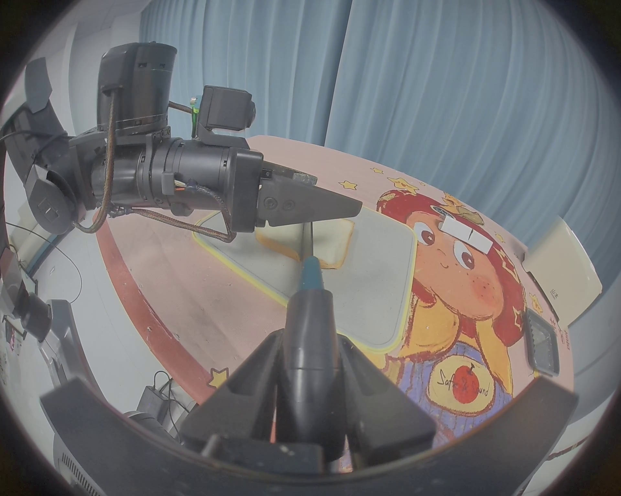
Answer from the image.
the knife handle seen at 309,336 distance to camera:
6.5 centimetres
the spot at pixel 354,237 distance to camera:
20.6 centimetres
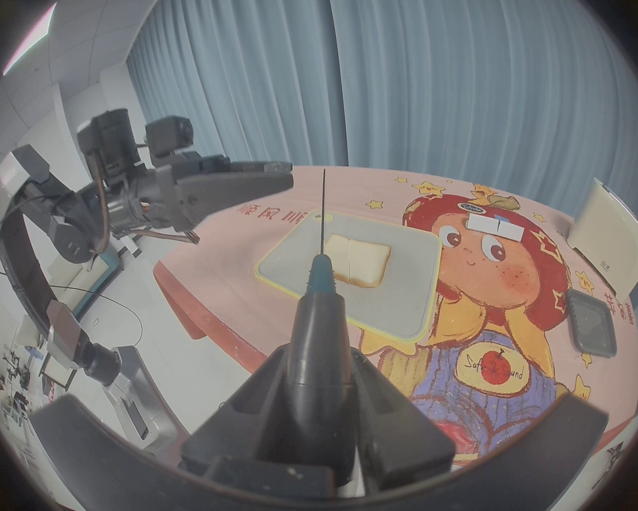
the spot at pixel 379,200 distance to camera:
38.1 centimetres
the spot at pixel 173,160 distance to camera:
9.9 centimetres
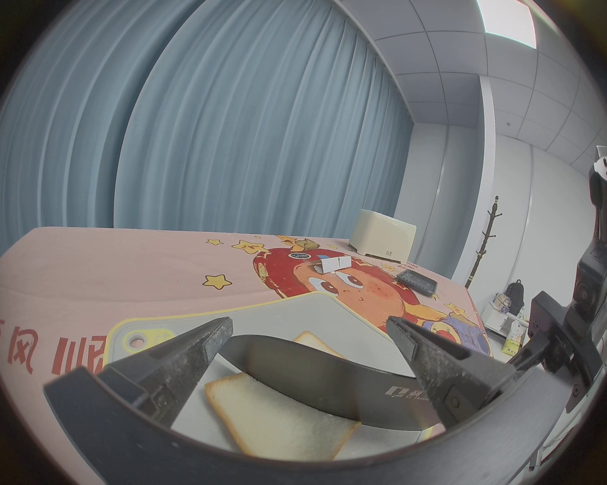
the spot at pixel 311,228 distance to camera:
138.2 centimetres
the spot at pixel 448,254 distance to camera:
194.7 centimetres
